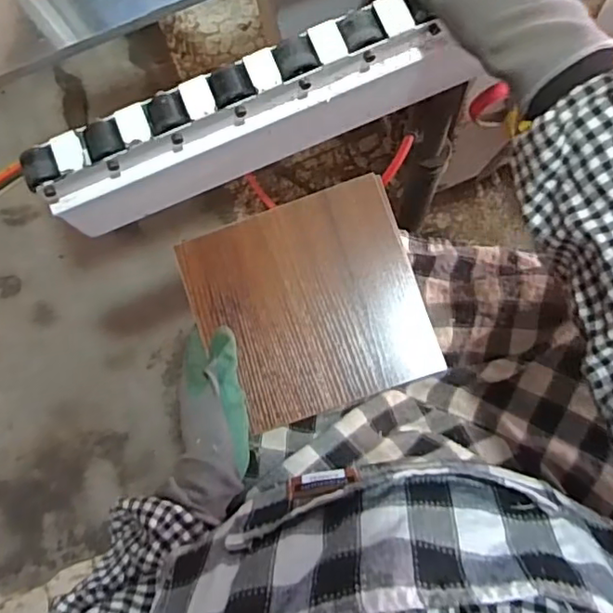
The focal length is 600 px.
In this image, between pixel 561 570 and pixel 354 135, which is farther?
pixel 354 135

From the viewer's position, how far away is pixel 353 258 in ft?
1.728

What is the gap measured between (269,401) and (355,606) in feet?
0.941

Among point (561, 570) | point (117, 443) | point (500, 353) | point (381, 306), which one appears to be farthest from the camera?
point (117, 443)

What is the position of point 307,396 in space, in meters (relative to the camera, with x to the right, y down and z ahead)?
(0.001, 0.078, 0.519)

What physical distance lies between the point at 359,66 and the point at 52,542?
4.102 ft

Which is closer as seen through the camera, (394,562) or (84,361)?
(394,562)

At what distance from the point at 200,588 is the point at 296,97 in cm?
33.0

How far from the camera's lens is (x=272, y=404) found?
1.709 feet

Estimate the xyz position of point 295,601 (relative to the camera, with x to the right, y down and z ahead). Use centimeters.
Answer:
(-0.5, 12.7, 25.8)

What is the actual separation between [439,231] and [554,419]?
2.807 feet

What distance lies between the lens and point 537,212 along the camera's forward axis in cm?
36.1

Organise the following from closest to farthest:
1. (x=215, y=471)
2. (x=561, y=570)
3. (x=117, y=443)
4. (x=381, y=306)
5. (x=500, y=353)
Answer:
(x=561, y=570) → (x=215, y=471) → (x=381, y=306) → (x=500, y=353) → (x=117, y=443)

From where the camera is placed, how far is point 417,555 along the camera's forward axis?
26.6cm

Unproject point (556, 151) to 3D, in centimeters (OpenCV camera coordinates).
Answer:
(14.0, -8.7, 33.6)

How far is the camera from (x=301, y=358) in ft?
1.714

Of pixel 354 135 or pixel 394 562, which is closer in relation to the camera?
pixel 394 562

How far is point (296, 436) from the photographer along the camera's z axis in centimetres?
52.8

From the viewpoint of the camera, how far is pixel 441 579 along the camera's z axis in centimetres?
25.5

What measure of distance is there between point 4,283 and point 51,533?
577 mm

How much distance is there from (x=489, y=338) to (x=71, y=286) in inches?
42.71

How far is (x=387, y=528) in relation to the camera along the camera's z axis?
28.7cm

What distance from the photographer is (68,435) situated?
4.346 ft
